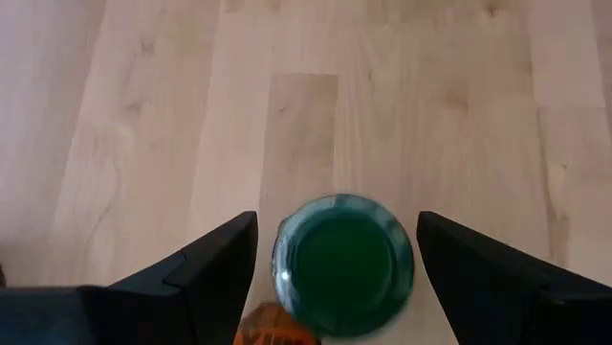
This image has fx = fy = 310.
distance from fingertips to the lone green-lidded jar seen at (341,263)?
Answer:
17 millimeters
